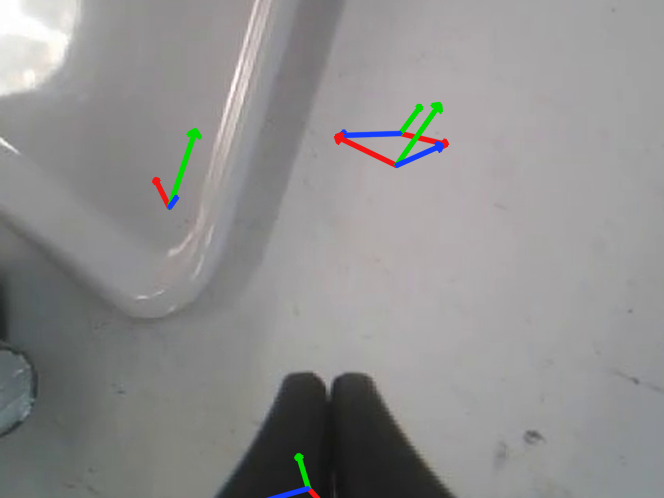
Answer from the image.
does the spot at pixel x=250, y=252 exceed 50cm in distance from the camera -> no
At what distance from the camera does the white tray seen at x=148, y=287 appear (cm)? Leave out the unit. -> 20.9
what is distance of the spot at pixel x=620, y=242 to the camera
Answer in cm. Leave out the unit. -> 14.0
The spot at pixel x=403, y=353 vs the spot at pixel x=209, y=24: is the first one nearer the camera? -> yes
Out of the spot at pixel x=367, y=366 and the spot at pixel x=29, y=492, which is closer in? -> spot at pixel x=367, y=366
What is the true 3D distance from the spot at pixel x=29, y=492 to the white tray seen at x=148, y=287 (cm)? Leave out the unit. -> 8.4
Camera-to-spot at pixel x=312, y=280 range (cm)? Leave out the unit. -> 17.8
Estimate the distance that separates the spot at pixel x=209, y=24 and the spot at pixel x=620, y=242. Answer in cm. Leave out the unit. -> 11.6
